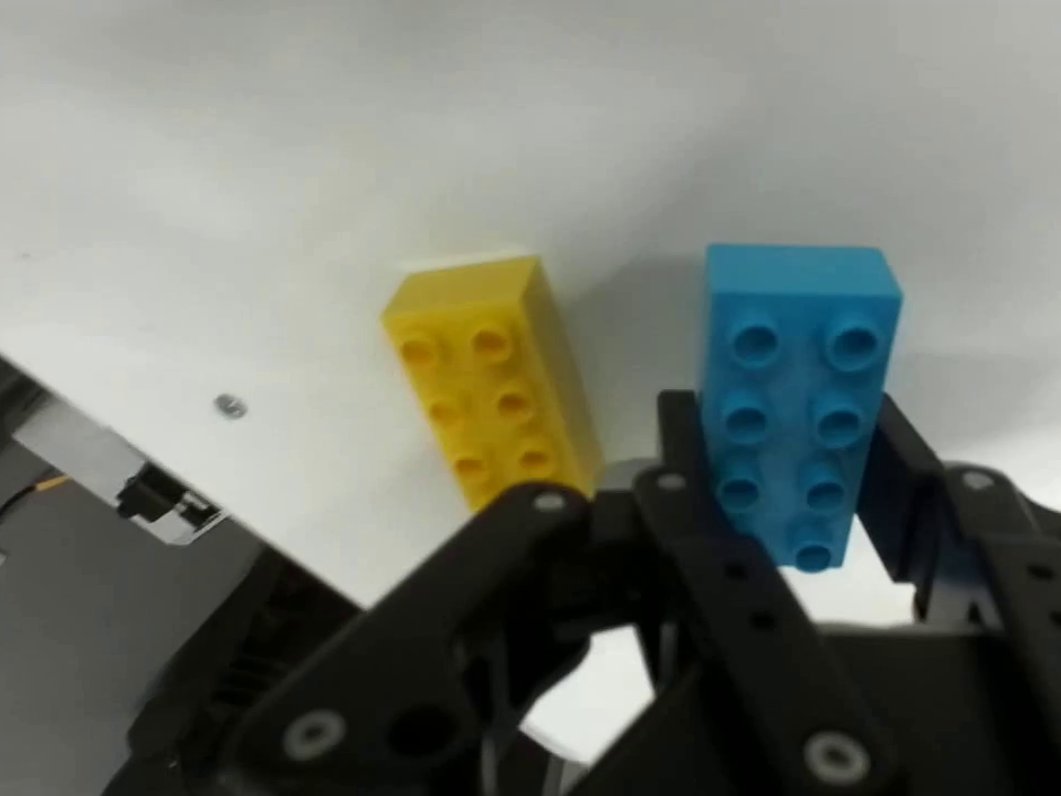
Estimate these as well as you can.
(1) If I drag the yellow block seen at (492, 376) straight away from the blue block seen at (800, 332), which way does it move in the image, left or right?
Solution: left
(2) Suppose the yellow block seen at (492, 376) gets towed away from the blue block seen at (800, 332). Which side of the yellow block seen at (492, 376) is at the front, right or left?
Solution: left
